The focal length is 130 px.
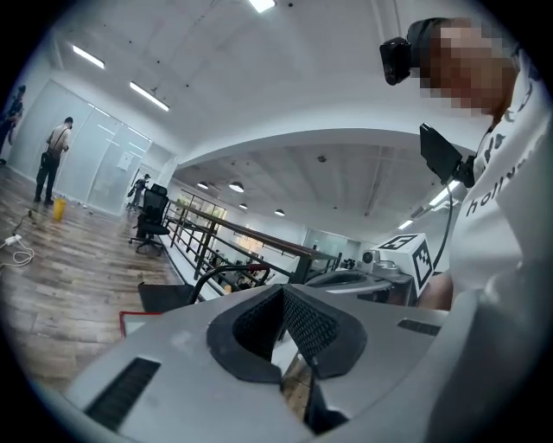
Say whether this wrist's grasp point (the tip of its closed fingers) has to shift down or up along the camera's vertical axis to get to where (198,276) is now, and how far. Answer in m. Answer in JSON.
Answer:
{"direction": "down", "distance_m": 0.696}

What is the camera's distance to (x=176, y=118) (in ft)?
9.004

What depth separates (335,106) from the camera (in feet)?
3.945

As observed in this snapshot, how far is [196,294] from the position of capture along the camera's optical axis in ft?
1.402

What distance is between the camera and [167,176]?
3339 millimetres

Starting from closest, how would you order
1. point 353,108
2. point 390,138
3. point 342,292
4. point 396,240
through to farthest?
point 342,292, point 396,240, point 390,138, point 353,108

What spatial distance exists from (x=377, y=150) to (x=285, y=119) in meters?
2.234

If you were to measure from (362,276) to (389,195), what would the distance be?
500.1 centimetres

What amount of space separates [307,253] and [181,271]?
5.984 feet

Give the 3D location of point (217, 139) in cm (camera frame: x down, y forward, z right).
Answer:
(-176.9, 240.7, -134.7)

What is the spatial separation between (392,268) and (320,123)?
62.64 inches

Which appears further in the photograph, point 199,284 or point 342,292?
point 199,284

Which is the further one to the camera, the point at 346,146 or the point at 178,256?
the point at 346,146

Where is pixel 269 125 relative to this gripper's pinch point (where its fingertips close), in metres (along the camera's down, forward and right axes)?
(-1.445, 1.526, -0.161)

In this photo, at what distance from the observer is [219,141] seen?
2.283 m

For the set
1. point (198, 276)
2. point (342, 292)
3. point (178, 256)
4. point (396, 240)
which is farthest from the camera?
point (178, 256)

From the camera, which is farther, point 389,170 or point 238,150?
point 389,170

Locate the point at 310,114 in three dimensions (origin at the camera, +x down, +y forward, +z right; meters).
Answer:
(-1.318, 1.330, 0.380)

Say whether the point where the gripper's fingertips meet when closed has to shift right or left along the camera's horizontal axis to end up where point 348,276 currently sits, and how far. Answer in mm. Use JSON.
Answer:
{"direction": "right", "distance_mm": 98}

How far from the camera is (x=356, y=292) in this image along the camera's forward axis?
11.9cm

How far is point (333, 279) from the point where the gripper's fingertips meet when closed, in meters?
0.106

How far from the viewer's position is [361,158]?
2755 mm

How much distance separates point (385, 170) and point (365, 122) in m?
2.600

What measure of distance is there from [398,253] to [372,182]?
430.3 centimetres

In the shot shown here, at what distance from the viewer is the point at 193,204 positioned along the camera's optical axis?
558.3cm

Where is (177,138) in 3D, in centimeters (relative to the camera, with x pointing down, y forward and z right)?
(-274.3, 321.6, -334.7)

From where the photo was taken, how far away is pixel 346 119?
42.12 inches
